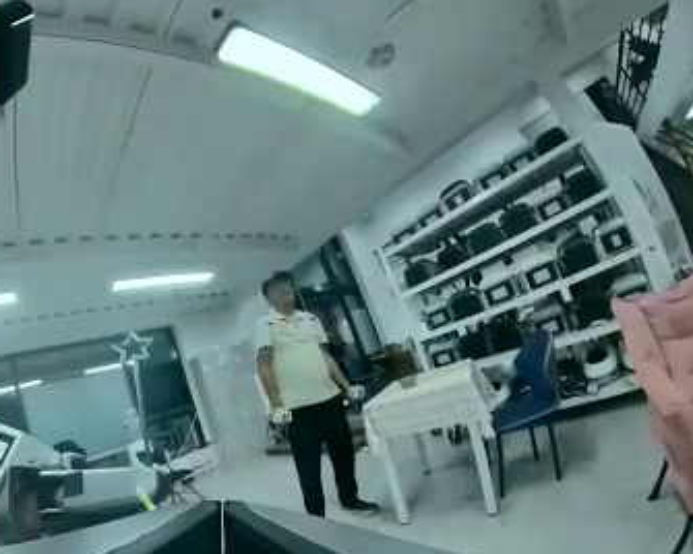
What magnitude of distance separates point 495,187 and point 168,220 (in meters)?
2.94

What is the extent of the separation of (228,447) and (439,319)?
3382 mm

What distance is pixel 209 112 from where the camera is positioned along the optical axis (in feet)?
6.55

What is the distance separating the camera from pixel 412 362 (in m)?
7.18

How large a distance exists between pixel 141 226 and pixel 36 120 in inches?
60.44

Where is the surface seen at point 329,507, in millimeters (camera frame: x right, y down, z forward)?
(-14, 1700, 1985)

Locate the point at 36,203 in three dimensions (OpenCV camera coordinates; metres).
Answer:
(-2.230, -0.713, 1.618)

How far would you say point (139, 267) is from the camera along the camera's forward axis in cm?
318.8

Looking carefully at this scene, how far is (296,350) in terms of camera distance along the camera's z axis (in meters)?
1.97

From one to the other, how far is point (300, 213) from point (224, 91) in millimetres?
2120

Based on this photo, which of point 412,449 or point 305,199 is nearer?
point 412,449

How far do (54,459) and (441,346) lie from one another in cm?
308.2

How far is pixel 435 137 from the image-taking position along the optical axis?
3414 mm

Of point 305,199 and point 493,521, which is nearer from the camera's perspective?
point 493,521

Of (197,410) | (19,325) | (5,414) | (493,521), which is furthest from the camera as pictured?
(197,410)

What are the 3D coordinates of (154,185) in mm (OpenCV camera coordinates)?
(-1520, -843, 2271)

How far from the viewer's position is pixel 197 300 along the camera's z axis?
4929mm

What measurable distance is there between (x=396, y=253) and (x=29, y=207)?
10.604ft

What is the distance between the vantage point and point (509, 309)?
2720 mm

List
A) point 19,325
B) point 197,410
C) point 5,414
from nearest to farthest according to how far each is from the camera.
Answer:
point 5,414 → point 19,325 → point 197,410

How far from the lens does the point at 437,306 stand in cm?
306.0

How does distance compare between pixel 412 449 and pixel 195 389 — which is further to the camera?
pixel 195 389

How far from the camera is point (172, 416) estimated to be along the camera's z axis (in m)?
3.89
